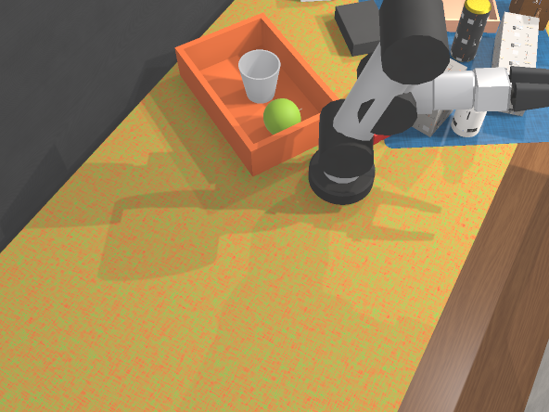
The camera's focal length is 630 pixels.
Between the spot at pixel column 215, row 64 and the spot at pixel column 289, row 198, the one more in the foreground is the spot at pixel column 289, row 198.
The picture puts the box at column 359, row 26 at a depth of 132.4 cm.
Of the spot at pixel column 337, row 267 and the cup at column 260, row 69, the one sitting further away is the cup at column 260, row 69.
The z-distance from the camera to the spot at pixel column 329, row 193 is 109.7 cm.
The actual distance between the spot at pixel column 215, row 64 and the box at column 359, row 26 is close to 31.4 cm.
